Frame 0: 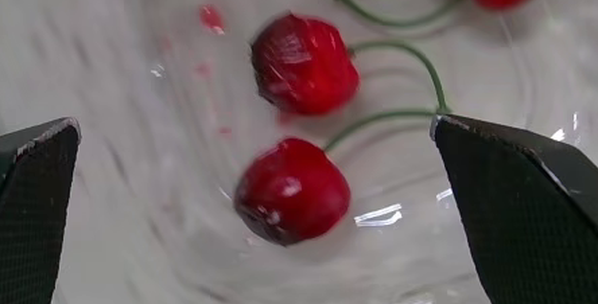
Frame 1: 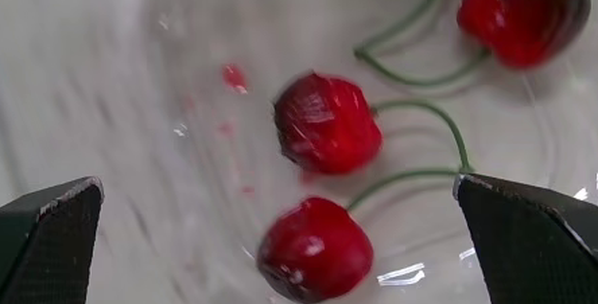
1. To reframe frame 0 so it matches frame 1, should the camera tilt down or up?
Up
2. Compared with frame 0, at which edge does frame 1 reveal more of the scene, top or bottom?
Top
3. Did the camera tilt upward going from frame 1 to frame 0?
No
